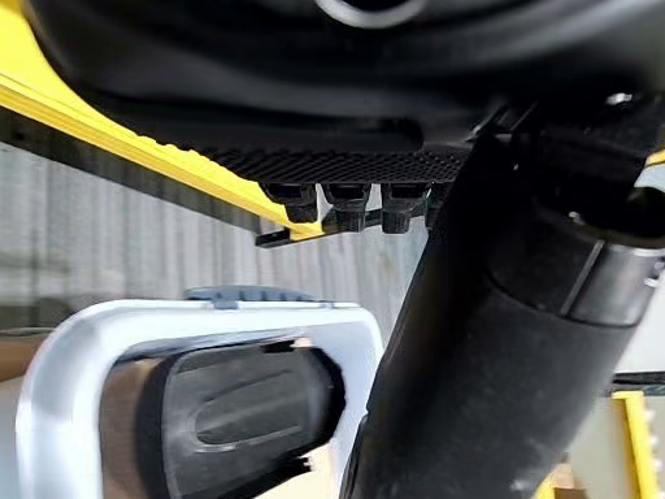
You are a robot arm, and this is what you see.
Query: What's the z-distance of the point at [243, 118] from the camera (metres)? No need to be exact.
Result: 0.06
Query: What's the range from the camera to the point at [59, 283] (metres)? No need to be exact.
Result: 0.66
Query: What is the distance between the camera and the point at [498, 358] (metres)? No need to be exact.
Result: 0.07
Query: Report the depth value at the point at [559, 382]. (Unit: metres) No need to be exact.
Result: 0.07
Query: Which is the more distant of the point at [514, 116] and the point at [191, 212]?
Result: point at [191, 212]
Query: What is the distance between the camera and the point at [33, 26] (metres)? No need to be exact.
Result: 0.06
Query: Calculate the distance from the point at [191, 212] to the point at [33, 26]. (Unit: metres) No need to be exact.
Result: 0.89
